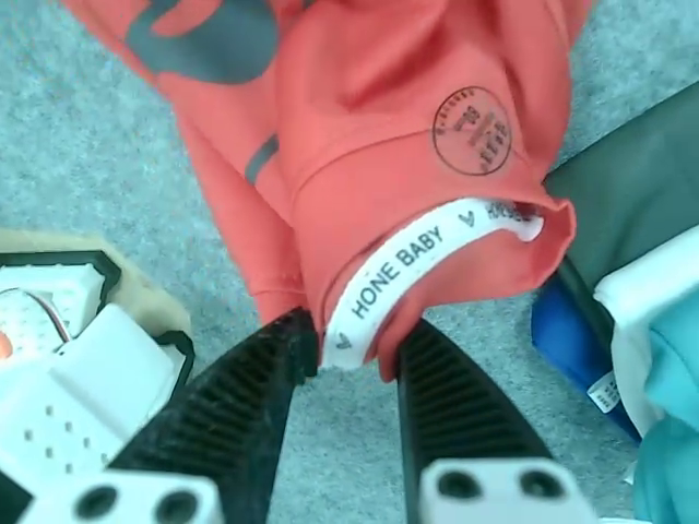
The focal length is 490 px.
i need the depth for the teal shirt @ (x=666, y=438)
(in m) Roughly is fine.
0.15 meters.
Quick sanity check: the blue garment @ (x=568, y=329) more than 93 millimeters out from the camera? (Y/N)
Y.
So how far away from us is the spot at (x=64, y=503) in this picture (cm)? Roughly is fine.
7 centimeters.
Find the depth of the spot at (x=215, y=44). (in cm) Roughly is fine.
14 centimeters.
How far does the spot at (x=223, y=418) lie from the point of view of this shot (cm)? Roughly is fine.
9 centimeters.
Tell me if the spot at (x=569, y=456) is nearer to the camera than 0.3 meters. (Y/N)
Y.
